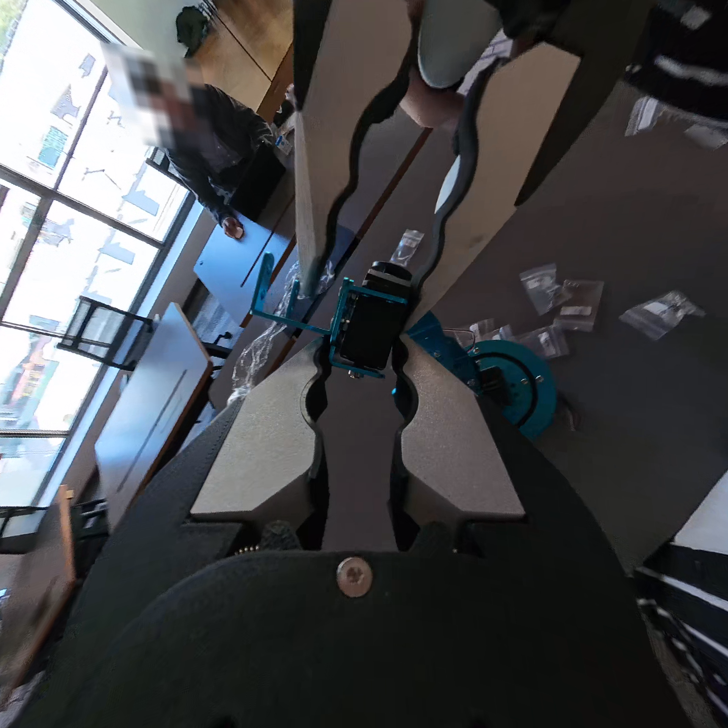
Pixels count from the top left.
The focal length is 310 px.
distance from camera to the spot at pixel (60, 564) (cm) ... 184
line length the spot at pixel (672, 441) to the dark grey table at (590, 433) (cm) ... 6
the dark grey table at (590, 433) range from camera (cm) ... 34
